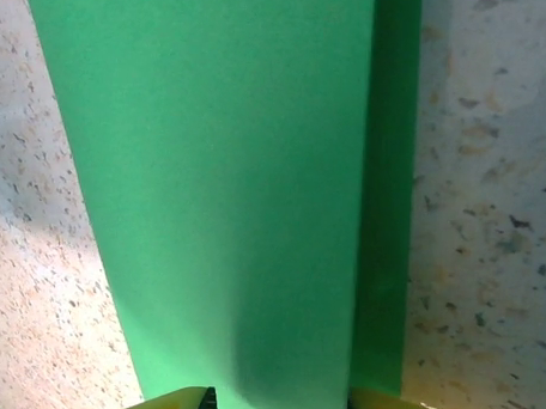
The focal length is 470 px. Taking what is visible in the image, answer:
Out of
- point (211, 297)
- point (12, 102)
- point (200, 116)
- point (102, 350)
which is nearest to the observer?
point (200, 116)

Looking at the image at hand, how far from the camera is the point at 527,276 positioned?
0.221 feet

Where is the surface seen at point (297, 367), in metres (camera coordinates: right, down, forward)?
(0.006, 0.037, 0.104)

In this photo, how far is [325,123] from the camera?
0.252ft

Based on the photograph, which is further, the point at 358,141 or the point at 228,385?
the point at 228,385

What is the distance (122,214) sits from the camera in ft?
0.414

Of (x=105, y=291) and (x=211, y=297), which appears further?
(x=105, y=291)

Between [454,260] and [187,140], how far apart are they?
57 mm

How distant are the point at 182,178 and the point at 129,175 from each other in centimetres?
2.0

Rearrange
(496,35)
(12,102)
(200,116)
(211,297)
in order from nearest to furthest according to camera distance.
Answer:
(496,35), (200,116), (211,297), (12,102)

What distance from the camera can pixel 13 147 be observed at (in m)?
0.157

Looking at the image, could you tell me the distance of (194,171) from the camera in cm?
10.1

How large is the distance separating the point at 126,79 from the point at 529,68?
7.9 cm

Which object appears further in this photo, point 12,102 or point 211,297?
point 12,102

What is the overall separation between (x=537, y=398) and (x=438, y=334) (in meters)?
0.018

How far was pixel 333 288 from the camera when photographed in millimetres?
89

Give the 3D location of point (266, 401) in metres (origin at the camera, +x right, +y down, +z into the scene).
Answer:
(-0.002, 0.050, 0.116)

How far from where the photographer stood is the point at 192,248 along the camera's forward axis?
11.2cm

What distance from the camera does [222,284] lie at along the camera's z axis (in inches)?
4.32

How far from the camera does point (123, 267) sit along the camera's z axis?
0.450ft

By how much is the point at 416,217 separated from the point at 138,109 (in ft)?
0.213

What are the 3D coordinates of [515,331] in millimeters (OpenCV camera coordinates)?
(38, 20, 72)
